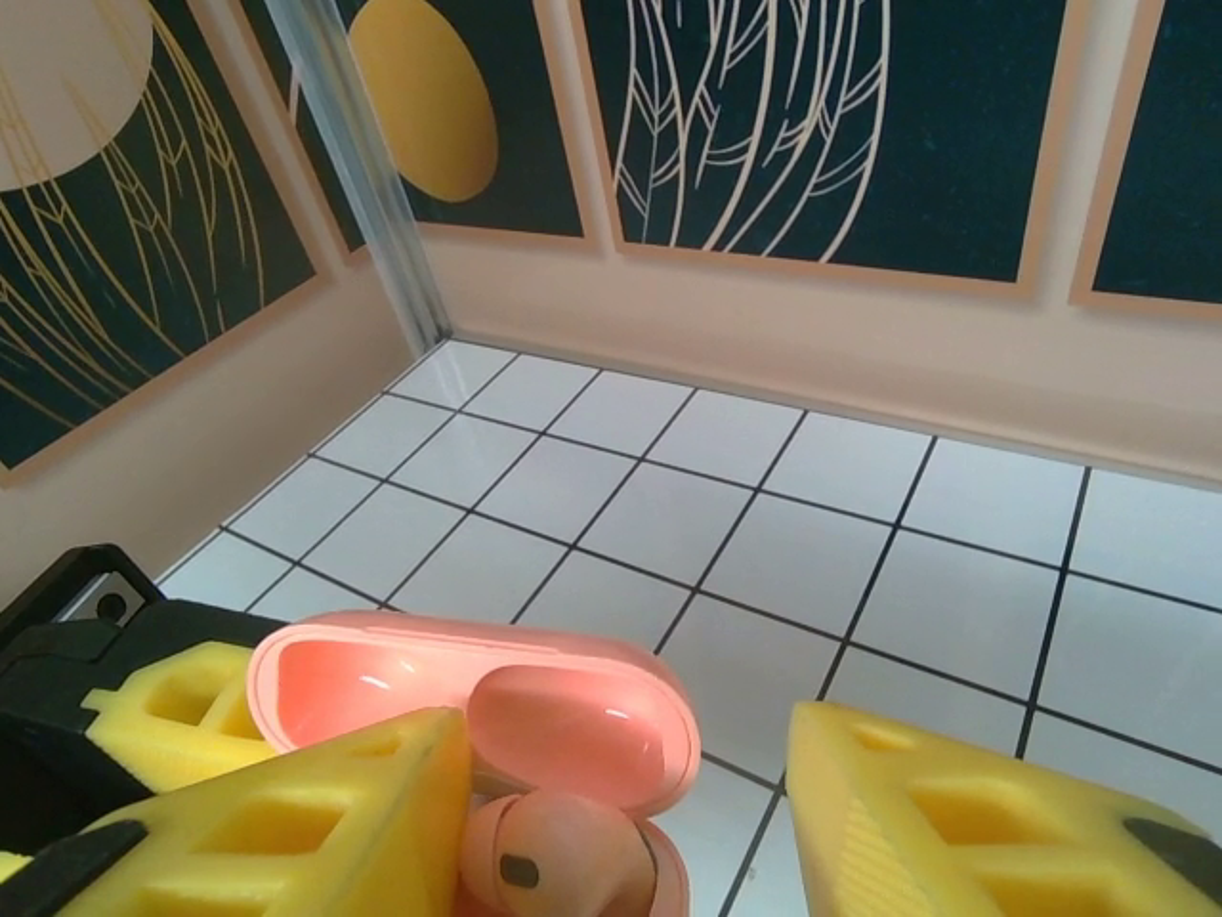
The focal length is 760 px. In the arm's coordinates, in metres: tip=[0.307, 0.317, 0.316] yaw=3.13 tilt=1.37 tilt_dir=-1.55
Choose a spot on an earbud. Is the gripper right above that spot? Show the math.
Earbud: pixel (554, 860)
Where the gripper would land: (627, 744)
Error right in the picture ≈ -0.008 m
Error up in the picture ≈ -0.014 m
Picture right, in the arm's axes = (cos(yaw), sin(yaw)) = (cos(3.13), sin(3.13)) = (-1.000, 0.012)
Picture up, in the arm's axes = (-sin(yaw), cos(yaw)) = (-0.012, -1.000)
Move = error right · picture right + error up · picture up = -0.008 · (-1.000, 0.012) + (-0.014) · (-0.012, -1.000) = (0.008, 0.014) m
New position = tip + move = (0.307, 0.317) + (0.008, 0.014) = (0.315, 0.331) m
Length of the move = √(0.008² + 0.014²) = 0.016 m
Lined up (within 0.02 m)? 0.016 < 0.02, so yes
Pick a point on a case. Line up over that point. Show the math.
Case: pixel (487, 700)
Where the gripper would land: (627, 744)
Error right in the picture ≈ -0.017 m
Error up in the picture ≈ 0.006 m
Picture right, in the arm's axes = (cos(yaw), sin(yaw)) = (cos(3.13), sin(3.13)) = (-1.000, 0.012)
Picture up, in the arm's axes = (-sin(yaw), cos(yaw)) = (-0.012, -1.000)
Move = error right · picture right + error up · picture up = -0.017 · (-1.000, 0.012) + 0.006 · (-0.012, -1.000) = (0.017, -0.006) m
New position = tip + move = (0.307, 0.317) + (0.017, -0.006) = (0.324, 0.311) m
Length of the move = √(0.017² + (-0.006)²) = 0.018 m
Already lined up (within 0.02 m)? 0.018 < 0.02, so yes
